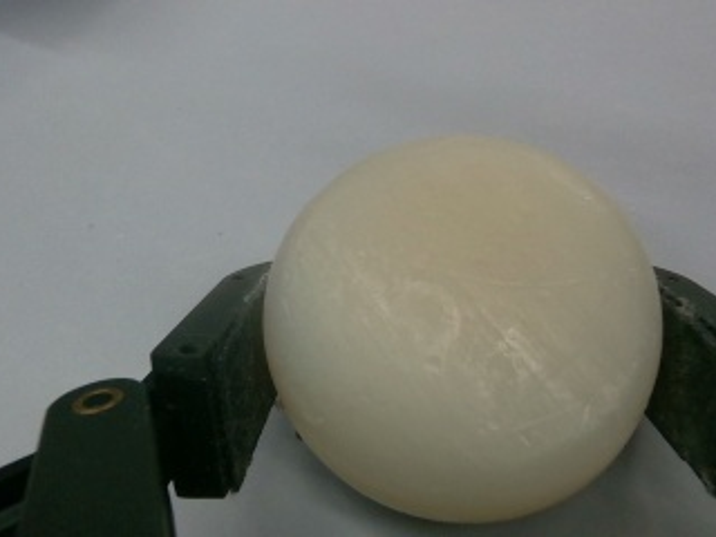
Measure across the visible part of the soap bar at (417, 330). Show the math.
True span ≈ 6.1 cm
Edge pixels: (265, 330), (661, 330)
Span in the image = 661 - 265 = 396 px
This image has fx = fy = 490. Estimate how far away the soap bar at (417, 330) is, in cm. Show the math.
Distance = focal length * true span / span in the image = 490 * 6.1 / 396 = 7.5 cm
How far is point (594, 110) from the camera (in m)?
0.132
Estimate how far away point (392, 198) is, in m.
0.079
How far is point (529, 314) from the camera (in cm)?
7.1
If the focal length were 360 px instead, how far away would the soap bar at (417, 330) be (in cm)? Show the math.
Distance = focal length * true span / span in the image = 360 * 6.1 / 396 = 5.5 cm
